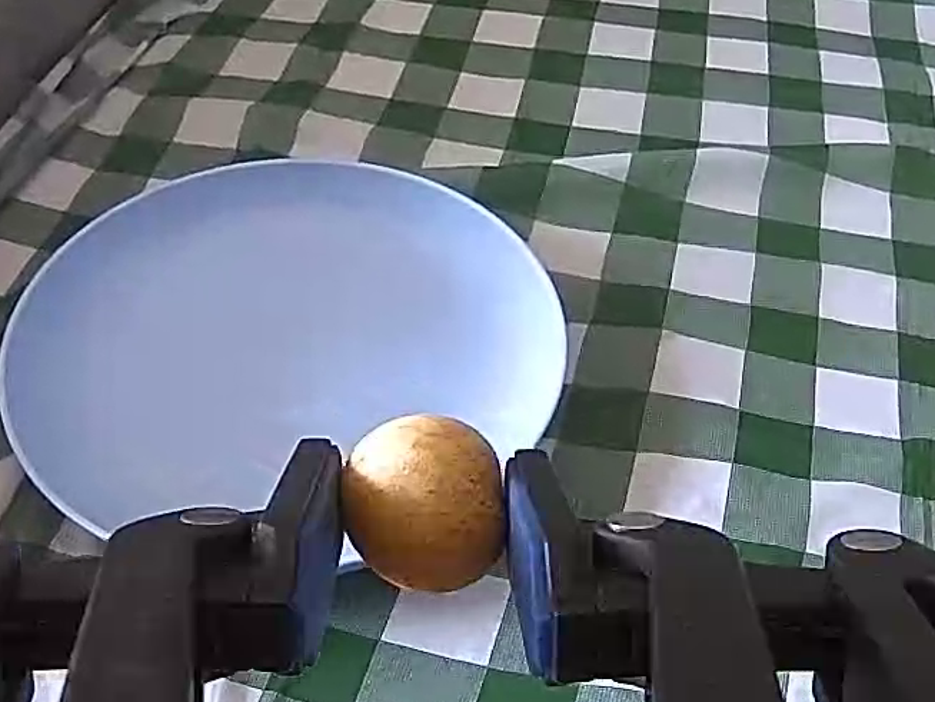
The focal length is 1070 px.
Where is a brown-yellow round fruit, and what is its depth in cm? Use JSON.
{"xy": [425, 501], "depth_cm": 12.0}
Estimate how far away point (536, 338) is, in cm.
36.8
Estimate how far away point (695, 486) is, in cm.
33.8
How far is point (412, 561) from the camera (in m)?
0.119
